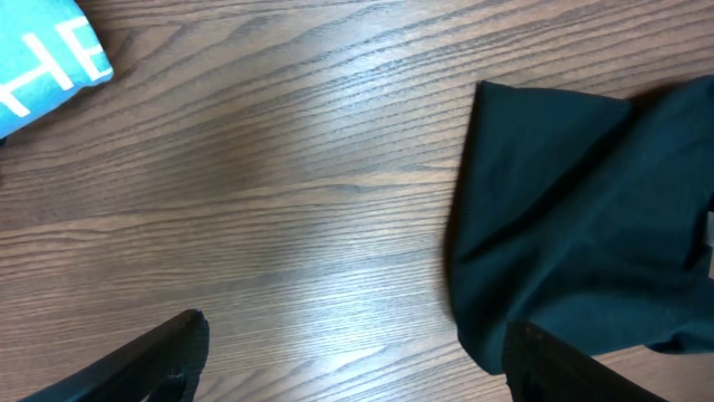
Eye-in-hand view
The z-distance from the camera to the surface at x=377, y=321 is 13 in.
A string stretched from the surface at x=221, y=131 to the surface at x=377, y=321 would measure 8 in.
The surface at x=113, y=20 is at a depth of 9 in.
